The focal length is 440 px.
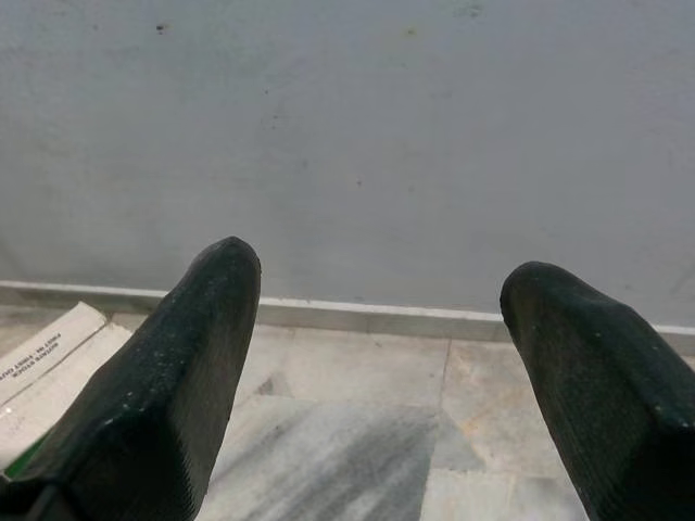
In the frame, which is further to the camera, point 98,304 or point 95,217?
point 98,304

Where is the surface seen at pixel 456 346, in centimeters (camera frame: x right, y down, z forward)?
(24.6, 20.1, 99.3)

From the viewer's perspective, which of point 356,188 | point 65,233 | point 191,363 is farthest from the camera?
point 65,233

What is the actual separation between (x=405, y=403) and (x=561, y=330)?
883mm

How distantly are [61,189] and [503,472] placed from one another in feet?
3.27

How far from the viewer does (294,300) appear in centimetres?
99.6

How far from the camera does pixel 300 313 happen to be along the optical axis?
100.5cm

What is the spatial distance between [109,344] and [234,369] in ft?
2.87

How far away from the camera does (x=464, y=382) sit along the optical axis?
935mm

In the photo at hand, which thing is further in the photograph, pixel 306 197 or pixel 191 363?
pixel 306 197

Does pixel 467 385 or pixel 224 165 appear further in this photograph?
pixel 467 385

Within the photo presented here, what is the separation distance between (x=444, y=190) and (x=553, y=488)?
575mm

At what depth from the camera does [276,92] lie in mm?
681

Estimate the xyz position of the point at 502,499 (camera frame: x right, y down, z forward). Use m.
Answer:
(0.277, 0.434, 0.787)

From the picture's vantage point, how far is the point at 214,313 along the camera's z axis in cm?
7.1

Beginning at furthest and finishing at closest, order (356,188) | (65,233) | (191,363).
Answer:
(65,233)
(356,188)
(191,363)

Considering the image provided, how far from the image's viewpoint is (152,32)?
626 millimetres

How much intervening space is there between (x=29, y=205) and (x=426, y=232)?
0.79m

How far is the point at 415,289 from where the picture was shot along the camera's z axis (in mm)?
928

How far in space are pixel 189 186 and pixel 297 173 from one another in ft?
0.68

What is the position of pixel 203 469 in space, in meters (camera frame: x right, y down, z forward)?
(-0.023, 0.034, 0.070)

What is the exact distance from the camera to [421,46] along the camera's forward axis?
61.2 cm

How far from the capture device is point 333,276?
3.033 ft
